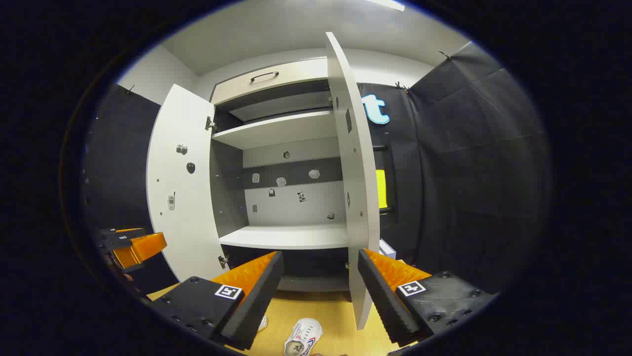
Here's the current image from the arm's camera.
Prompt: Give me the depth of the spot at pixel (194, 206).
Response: Approximately 38.0 cm.

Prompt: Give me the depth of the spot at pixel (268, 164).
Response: Approximately 74.8 cm.

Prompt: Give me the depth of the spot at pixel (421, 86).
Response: Approximately 74.2 cm.

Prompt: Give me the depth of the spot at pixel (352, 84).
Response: Approximately 18.4 cm.

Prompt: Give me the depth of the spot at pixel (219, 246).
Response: Approximately 46.1 cm.

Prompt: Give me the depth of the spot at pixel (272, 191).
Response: Approximately 74.7 cm.

